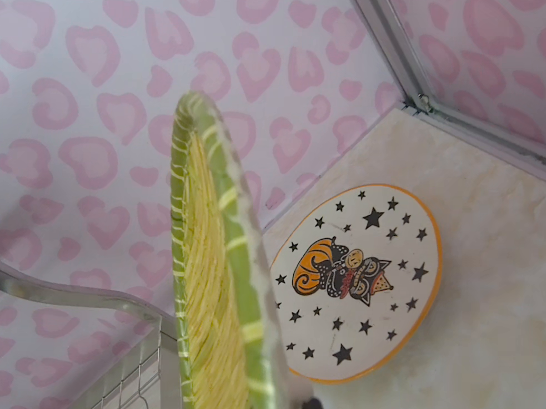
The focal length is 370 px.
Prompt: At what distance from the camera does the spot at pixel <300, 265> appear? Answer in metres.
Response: 0.469 m.

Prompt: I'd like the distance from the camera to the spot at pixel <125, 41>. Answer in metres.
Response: 0.462 m.

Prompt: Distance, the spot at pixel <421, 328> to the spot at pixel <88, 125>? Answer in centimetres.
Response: 45.3 cm.

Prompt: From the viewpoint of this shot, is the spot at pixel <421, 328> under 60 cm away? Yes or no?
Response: Yes.

